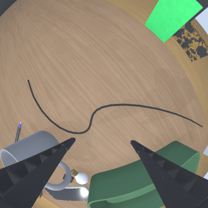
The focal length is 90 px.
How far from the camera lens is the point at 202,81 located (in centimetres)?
101.9

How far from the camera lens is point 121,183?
11.1cm

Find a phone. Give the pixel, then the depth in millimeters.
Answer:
(70, 193), 148 millimeters

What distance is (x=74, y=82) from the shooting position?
0.151 meters

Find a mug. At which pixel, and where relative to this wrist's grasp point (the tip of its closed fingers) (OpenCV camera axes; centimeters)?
(32,149), offset (-9.6, 1.5, -1.8)

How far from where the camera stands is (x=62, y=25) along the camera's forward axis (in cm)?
14.7

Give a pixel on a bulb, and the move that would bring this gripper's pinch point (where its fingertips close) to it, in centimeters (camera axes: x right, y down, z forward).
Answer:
(80, 176), offset (-4.5, 9.4, 2.9)

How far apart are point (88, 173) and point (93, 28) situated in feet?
0.996

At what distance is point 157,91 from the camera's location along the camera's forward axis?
155 millimetres

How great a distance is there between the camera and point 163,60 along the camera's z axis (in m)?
0.154

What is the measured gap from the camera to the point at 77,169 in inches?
6.11

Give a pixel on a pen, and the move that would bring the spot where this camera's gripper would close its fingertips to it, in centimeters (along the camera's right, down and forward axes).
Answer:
(18, 133), offset (-20.1, 2.3, 3.6)

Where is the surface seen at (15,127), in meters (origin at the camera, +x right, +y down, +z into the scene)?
(-0.221, 0.060, 0.150)

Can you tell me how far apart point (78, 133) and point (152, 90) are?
154mm

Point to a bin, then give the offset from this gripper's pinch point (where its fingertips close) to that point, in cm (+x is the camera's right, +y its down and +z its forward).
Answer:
[137,181], offset (5.3, 7.7, -0.3)

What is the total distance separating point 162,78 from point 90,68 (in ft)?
0.456

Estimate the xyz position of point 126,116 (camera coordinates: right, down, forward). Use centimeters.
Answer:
(3.9, 2.1, 15.4)

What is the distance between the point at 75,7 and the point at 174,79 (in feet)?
1.023

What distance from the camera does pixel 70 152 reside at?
0.505ft
